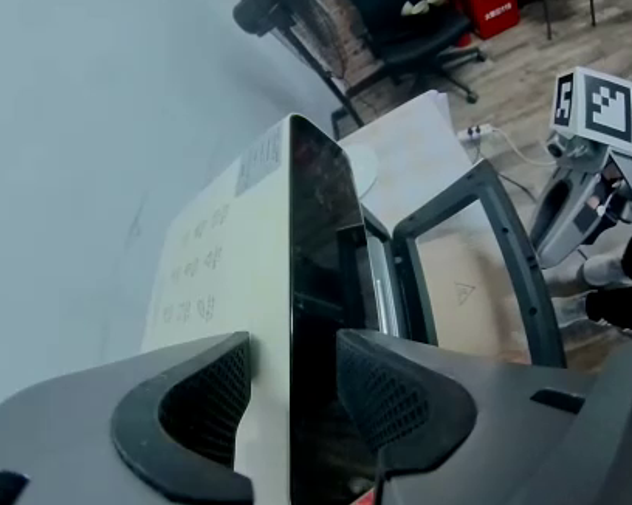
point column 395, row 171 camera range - 416 millimetres
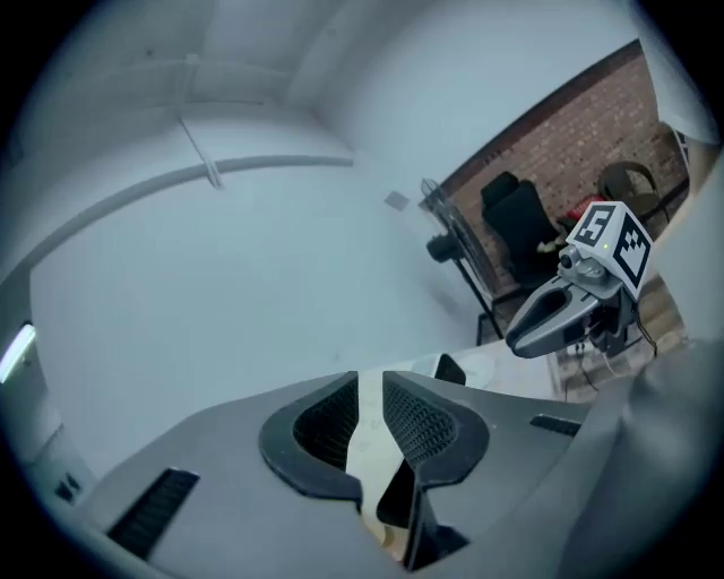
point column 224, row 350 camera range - 422 millimetres
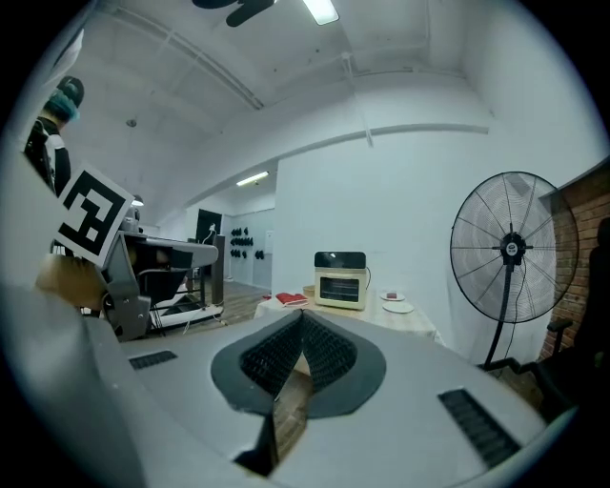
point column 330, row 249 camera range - 1188 millimetres
